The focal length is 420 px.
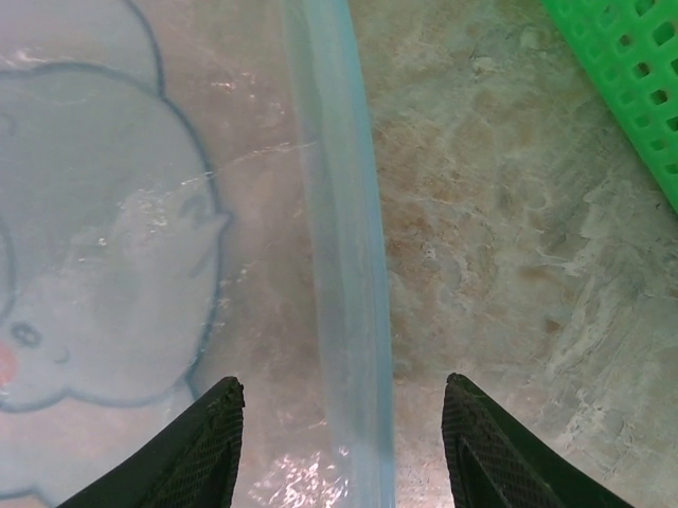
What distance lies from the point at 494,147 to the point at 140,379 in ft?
0.44

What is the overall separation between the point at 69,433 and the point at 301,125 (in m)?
0.12

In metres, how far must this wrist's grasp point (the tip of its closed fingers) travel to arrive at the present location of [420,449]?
0.05

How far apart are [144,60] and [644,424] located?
0.634 feet

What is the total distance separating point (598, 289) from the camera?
12.6cm

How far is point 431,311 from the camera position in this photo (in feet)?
0.42

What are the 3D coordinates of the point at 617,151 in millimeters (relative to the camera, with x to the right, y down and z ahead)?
(86, -32, 126)

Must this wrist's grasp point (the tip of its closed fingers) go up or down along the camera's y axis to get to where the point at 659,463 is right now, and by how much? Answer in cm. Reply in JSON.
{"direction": "down", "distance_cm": 3.0}

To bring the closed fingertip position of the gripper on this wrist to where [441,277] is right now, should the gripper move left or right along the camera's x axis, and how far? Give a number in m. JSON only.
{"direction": "right", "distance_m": 0.031}

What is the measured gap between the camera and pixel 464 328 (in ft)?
0.42

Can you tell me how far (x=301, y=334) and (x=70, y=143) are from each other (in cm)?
9.7

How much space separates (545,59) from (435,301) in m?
0.08

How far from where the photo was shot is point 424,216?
128mm

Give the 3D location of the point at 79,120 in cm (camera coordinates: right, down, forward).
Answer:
(-8.3, -4.4, 13.3)

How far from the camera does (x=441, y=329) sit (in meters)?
0.13

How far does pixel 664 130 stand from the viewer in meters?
0.11

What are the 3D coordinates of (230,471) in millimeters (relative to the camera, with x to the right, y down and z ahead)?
(-22, 45, 85)

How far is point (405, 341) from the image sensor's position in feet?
0.42

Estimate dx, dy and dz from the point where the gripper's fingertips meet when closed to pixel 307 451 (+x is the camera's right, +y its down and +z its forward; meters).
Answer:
(-0.011, 0.028, 0.034)

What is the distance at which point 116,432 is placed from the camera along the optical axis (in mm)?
132

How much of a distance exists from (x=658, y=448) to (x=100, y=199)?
0.19 meters

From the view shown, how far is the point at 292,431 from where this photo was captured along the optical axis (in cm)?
13.0
